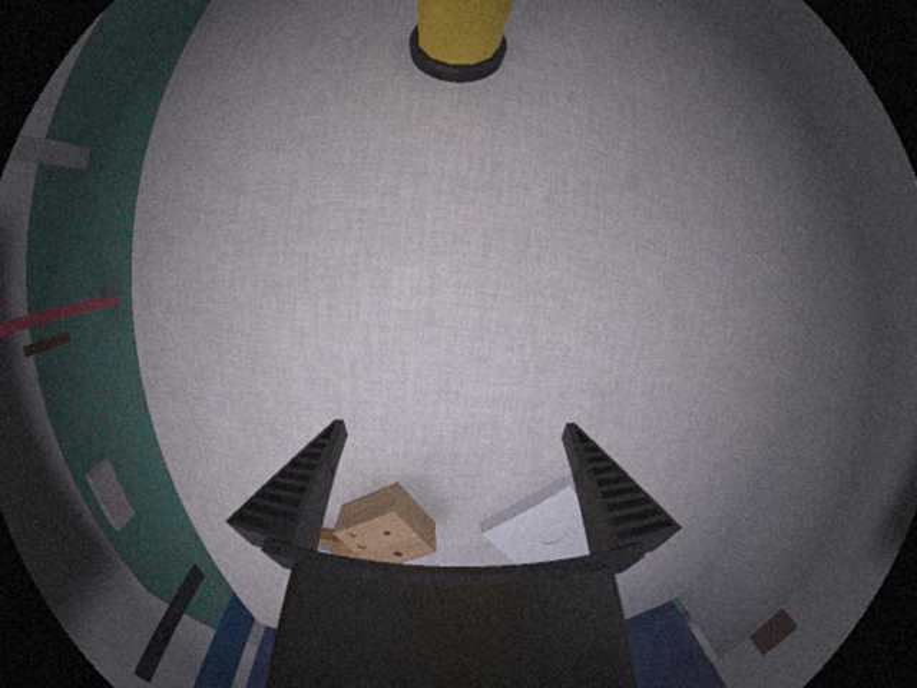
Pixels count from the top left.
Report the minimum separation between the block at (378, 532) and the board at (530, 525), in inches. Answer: 2.0 in
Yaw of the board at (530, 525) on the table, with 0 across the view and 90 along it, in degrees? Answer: 57°
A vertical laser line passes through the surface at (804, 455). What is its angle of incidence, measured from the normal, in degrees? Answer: 90°
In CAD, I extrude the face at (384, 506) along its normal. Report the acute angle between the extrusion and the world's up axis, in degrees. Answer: 89°
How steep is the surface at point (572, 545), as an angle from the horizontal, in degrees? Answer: 0°
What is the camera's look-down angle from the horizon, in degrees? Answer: 75°
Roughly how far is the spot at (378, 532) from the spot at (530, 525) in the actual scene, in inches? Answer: 6.7 in
